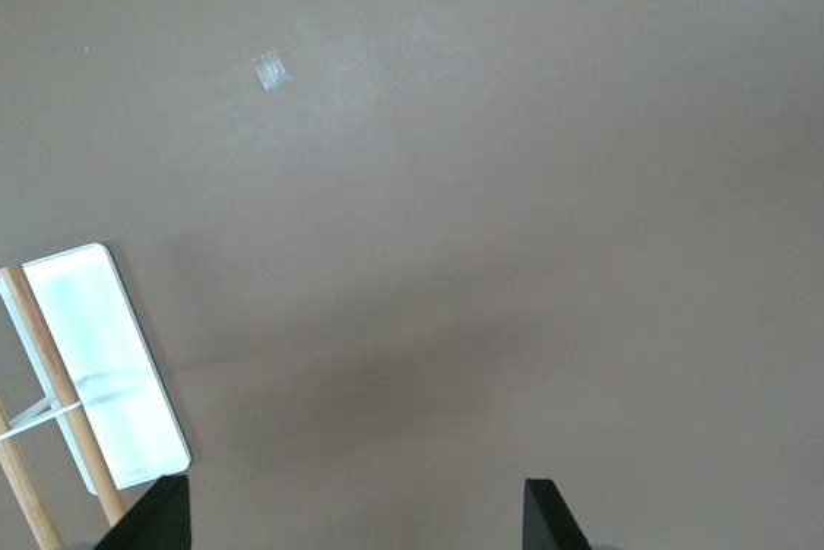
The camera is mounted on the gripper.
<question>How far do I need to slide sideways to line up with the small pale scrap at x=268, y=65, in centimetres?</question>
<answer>10.3 centimetres to the left</answer>
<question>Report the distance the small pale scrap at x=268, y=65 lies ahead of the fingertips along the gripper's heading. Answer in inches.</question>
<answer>about 14.1 inches</answer>
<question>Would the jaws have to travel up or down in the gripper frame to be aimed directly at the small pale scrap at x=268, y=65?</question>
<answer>up</answer>
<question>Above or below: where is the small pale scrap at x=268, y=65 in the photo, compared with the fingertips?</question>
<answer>above</answer>
